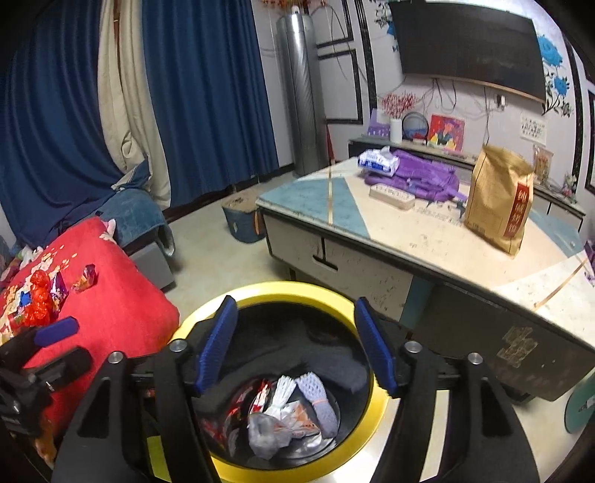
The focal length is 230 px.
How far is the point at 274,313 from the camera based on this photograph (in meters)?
0.331

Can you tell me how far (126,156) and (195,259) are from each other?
0.953 m

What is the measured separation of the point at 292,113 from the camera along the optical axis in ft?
6.595

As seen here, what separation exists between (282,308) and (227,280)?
0.878 meters

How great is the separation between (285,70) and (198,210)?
1639 millimetres

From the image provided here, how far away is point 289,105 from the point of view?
201.7 centimetres

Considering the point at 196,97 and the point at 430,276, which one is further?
the point at 196,97

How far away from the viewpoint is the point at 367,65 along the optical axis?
1531 millimetres

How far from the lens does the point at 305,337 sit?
0.347m

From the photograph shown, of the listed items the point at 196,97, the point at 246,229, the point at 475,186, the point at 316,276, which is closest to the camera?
the point at 475,186

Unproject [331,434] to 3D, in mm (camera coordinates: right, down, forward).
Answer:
(63, 336, 294)

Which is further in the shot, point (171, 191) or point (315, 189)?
point (171, 191)

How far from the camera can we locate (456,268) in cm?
40.5

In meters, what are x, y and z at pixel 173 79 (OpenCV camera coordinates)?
(-1.000, -1.350, 1.293)

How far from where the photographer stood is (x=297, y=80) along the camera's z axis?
175.5 cm

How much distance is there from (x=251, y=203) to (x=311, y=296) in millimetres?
1095

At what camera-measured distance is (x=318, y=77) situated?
1.788 metres

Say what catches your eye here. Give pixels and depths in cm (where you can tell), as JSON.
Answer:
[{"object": "paper bag", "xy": [498, 197]}, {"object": "trash bin", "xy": [366, 420], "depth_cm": 15.6}, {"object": "backpack", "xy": [417, 175], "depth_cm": 74.2}, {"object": "cushion", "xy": [112, 308], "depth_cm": 21.6}, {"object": "bench", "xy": [428, 238], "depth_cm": 50.8}]
